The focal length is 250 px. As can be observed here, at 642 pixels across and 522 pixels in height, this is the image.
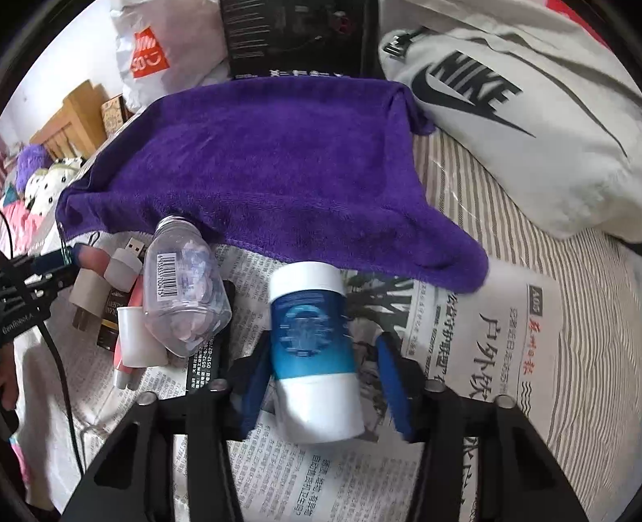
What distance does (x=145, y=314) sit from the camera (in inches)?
3.31

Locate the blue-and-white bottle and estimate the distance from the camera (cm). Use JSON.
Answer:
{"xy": [315, 351], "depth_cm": 9.0}

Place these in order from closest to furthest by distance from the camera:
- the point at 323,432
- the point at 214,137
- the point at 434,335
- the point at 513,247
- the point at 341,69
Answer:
the point at 323,432 → the point at 434,335 → the point at 513,247 → the point at 214,137 → the point at 341,69

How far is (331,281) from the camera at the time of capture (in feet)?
0.357

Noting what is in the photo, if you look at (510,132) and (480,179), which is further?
(480,179)

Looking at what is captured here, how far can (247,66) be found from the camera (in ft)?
0.957

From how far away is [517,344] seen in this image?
0.357 feet

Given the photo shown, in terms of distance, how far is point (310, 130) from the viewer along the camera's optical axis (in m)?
0.215

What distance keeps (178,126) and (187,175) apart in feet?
0.420

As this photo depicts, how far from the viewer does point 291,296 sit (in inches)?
4.02

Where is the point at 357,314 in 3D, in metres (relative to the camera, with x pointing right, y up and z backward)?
(0.019, -0.028, -0.130)

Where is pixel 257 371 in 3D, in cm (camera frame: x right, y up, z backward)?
(-2.3, -4.0, -8.4)

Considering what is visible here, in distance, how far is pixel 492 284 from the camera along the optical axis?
130 mm

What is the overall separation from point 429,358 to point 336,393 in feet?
0.198

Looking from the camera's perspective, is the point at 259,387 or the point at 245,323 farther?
the point at 245,323

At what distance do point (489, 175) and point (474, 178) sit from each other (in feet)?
0.080

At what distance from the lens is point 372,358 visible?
0.118 meters

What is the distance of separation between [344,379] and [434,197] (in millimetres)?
152
